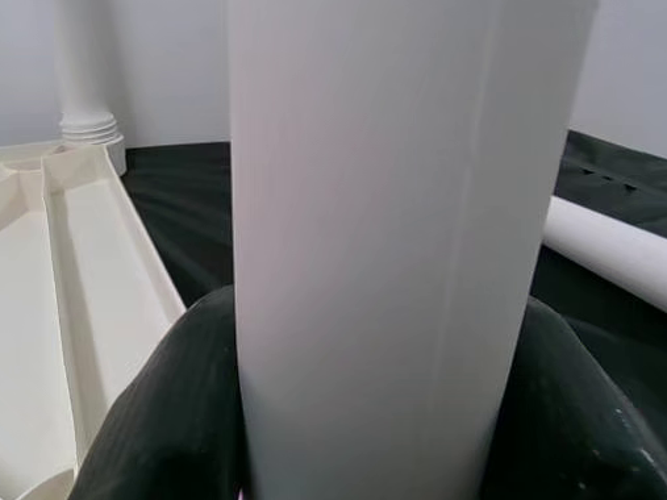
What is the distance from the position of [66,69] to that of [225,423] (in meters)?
0.558

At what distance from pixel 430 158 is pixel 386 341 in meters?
0.019

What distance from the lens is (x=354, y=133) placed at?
2.03 inches

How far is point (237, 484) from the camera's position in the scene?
6.5 centimetres

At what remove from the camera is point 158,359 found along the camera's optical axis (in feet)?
0.211

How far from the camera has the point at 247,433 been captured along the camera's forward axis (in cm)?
6.5

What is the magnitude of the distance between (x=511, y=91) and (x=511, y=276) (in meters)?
0.019

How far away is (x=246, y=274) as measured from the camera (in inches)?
2.36

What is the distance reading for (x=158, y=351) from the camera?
0.218 feet

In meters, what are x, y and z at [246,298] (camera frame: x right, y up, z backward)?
(-0.010, -0.006, -0.060)

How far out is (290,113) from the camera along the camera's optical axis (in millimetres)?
53

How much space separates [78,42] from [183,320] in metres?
0.546

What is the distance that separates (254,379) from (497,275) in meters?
0.030

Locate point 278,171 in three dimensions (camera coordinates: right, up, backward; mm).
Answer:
(-6, 8, -54)

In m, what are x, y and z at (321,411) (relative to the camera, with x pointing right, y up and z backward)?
(-0.001, -0.018, -0.058)

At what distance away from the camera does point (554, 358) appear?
64 mm

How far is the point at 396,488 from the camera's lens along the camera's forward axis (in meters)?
0.061
